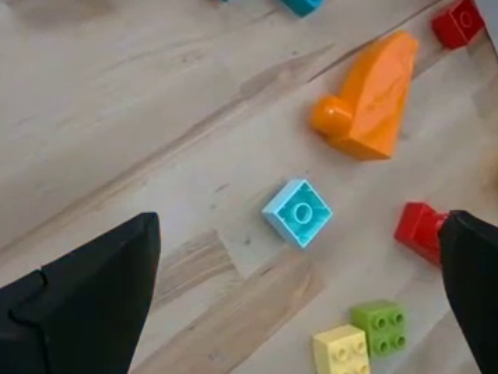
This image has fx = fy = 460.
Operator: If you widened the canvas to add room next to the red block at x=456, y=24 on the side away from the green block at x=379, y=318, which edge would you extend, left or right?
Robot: right
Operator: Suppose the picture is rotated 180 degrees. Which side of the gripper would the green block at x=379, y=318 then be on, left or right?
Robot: left
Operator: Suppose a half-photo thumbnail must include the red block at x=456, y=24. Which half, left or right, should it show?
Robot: right
